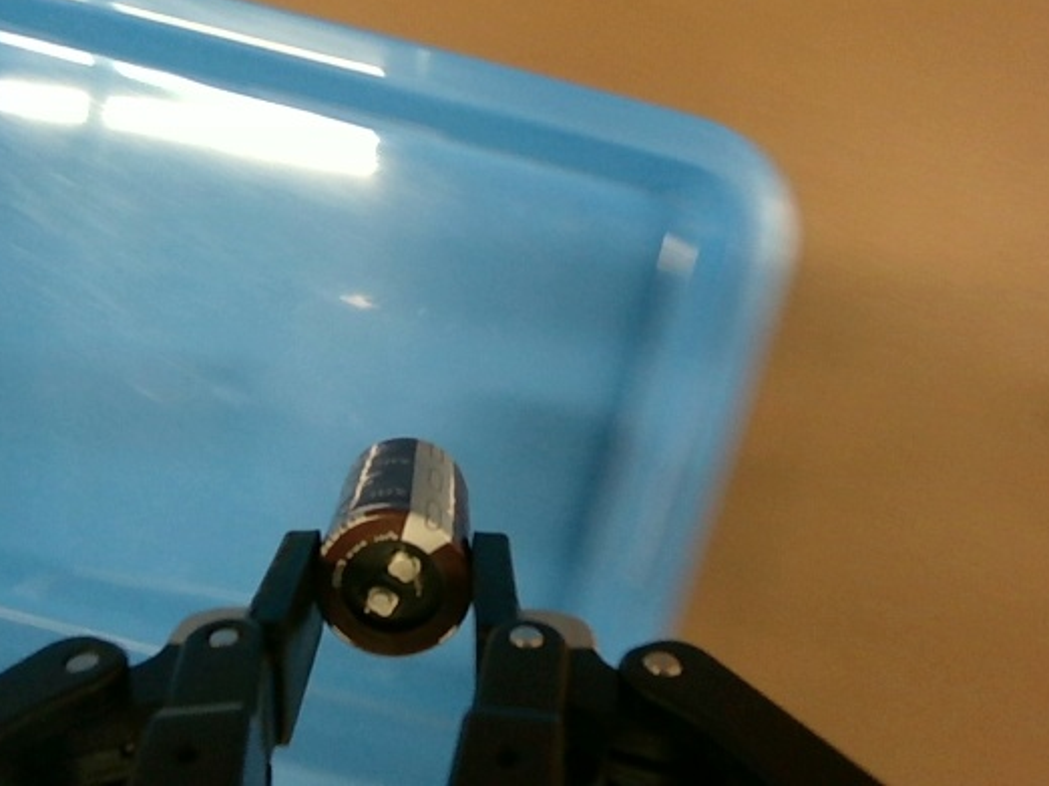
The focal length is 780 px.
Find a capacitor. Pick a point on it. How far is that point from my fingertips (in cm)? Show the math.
Where the fingertips would meet: at (393, 606), depth ~ 16.4 cm
Capacitor: at (394, 541), depth ~ 14.2 cm
Ahead = object depth - fingertip depth = 14.2 - 16.4 = -2.2 cm
Right of the fingertips ~ 0.2 cm
Down from the fingertips ~ -2.0 cm
Straight-line distance = sqrt(ahead**2 + right**2 + down**2) = sqrt((-2.2)**2 + 0.2**2 + (-2.0)**2) = 3.0 cm
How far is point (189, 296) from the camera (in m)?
0.278
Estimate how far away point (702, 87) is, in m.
0.266
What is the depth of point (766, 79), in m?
0.265
